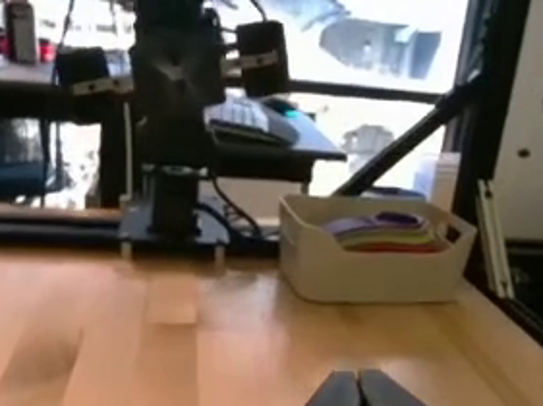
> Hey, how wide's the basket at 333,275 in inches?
7.8 in
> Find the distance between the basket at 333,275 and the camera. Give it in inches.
24.7 in
